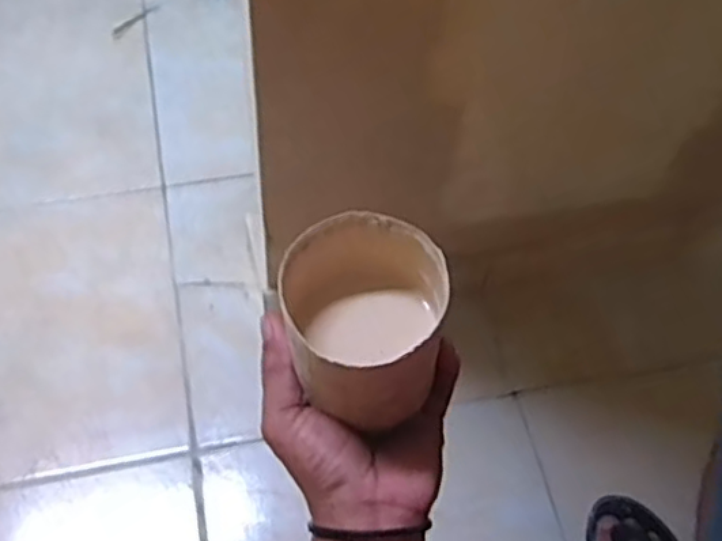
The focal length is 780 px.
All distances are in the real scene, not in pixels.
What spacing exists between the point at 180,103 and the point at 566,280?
63.3cm

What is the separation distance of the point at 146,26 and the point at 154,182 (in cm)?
33.3

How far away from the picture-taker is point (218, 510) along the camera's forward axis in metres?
0.892

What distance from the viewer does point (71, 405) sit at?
3.098ft

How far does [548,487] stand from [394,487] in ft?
1.814

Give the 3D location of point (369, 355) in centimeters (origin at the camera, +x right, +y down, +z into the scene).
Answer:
(0.5, 4.7, 43.1)

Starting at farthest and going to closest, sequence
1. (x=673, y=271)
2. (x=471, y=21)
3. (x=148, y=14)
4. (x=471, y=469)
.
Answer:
(x=148, y=14) → (x=673, y=271) → (x=471, y=469) → (x=471, y=21)

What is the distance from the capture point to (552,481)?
0.934 m

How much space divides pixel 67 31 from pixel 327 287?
1.029 metres

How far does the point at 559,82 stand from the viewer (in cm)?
78.5

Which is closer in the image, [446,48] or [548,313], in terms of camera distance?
[446,48]

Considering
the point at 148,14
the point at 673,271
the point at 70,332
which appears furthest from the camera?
the point at 148,14

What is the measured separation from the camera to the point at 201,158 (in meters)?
1.135

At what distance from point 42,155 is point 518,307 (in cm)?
71.4

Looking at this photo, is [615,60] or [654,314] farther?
[654,314]

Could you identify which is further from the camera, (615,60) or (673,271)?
(673,271)

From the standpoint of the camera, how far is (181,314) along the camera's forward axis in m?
1.012

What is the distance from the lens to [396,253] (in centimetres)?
44.5

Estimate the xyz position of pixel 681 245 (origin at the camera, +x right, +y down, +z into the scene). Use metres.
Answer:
(0.446, -0.035, 1.083)

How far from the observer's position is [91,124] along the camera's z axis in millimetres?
1161

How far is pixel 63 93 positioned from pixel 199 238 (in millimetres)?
348

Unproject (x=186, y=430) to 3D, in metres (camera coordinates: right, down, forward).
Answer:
(-0.210, 0.193, 0.938)

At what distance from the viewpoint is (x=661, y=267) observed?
3.587 ft
